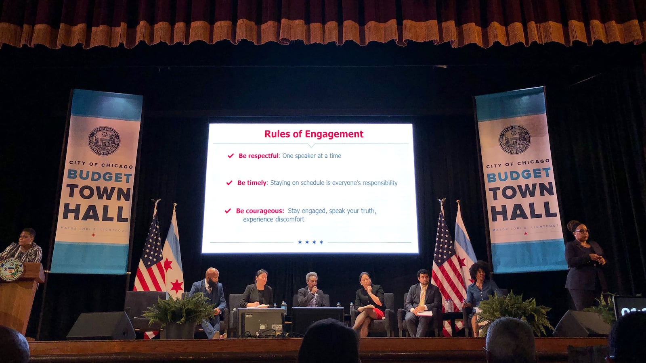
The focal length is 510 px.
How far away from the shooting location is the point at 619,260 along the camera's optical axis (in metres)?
5.72

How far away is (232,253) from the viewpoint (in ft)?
19.1

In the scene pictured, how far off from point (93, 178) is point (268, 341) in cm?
411

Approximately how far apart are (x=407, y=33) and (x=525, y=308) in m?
1.68

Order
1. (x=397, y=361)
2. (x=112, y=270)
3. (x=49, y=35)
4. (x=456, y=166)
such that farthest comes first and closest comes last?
(x=456, y=166)
(x=112, y=270)
(x=49, y=35)
(x=397, y=361)

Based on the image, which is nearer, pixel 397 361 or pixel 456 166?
pixel 397 361

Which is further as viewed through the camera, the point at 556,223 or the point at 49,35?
the point at 556,223

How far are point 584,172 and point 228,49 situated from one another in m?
4.46

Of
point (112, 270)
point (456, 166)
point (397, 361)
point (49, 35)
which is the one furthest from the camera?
point (456, 166)

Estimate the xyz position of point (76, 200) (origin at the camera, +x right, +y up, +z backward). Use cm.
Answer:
(-262, -20, -543)

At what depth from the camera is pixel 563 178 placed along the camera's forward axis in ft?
20.5

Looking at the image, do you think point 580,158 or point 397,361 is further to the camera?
point 580,158

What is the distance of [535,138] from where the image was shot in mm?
5719

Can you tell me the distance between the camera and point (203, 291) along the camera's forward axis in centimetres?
540

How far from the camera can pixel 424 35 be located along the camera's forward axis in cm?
301

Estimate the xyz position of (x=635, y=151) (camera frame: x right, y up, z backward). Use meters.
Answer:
(3.39, 0.33, -5.53)

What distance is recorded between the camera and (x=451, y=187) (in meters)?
6.52

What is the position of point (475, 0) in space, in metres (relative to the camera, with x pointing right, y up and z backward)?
(0.91, 1.09, -3.05)

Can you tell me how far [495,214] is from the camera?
5691 millimetres

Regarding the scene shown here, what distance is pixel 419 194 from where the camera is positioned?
21.2 feet

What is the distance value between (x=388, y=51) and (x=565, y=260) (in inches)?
116

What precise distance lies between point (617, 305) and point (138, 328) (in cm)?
386

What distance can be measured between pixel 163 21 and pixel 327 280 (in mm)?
4088
